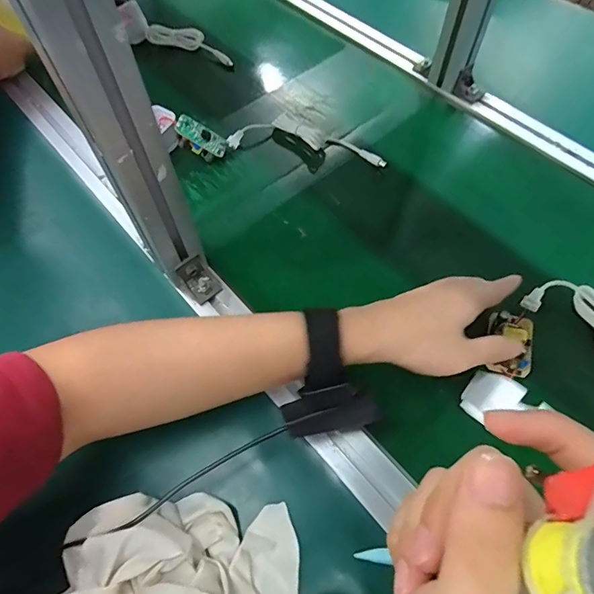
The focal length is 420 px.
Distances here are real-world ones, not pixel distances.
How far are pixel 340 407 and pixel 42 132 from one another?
0.533m

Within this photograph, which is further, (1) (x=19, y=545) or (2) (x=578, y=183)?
(2) (x=578, y=183)

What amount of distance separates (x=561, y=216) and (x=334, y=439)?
0.492 m

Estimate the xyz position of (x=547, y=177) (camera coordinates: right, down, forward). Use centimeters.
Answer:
(35.6, -16.9, 59.1)

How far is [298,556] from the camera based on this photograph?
0.307m

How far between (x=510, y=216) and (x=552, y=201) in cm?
5.8

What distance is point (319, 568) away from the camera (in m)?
0.304

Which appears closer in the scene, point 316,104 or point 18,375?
point 18,375

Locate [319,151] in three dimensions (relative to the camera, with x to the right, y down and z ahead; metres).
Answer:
(0.028, -0.179, 0.512)

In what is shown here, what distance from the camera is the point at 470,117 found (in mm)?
574

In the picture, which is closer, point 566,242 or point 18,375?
point 18,375

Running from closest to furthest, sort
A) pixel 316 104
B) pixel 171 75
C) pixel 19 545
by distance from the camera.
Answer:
1. pixel 19 545
2. pixel 316 104
3. pixel 171 75

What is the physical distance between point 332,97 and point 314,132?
0.105 meters

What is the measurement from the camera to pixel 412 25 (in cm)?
119.5

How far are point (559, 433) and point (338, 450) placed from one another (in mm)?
220

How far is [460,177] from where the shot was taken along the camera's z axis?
1.984ft

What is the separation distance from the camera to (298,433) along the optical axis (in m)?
0.300

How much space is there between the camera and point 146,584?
0.265 meters

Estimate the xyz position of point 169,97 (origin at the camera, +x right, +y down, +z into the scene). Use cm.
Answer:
(-18.8, -29.4, 61.5)

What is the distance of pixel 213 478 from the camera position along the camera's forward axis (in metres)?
0.352

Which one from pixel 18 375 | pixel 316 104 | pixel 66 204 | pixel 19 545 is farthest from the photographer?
pixel 316 104

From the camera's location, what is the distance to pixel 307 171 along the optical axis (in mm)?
505

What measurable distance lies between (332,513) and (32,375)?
233mm
